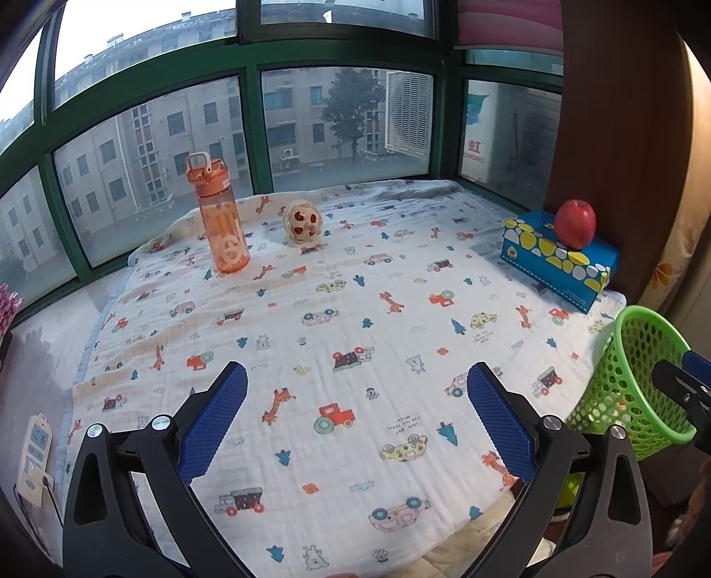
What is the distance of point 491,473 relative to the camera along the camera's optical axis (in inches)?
7.99

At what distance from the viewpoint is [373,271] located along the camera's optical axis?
0.485 metres

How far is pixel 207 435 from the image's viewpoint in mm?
71

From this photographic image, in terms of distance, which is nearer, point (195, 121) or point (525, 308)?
point (525, 308)

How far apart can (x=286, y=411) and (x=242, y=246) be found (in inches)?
13.09

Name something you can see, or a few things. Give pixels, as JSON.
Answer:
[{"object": "tall orange translucent water bottle", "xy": [221, 218]}]

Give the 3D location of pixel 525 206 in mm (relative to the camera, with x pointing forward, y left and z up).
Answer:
(705, -518, 249)

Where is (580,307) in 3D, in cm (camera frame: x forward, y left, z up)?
(36.6, -39.4, -3.5)

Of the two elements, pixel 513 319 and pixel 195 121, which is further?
pixel 195 121

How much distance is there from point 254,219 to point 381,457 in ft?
2.055

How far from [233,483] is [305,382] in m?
0.151

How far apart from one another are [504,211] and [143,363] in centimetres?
92.0

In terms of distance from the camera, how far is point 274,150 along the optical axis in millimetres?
642

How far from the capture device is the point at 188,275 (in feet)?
1.618

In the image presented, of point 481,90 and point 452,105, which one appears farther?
point 481,90

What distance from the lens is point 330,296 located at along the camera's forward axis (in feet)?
1.428

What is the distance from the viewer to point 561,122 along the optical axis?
0.383m

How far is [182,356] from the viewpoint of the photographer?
335mm
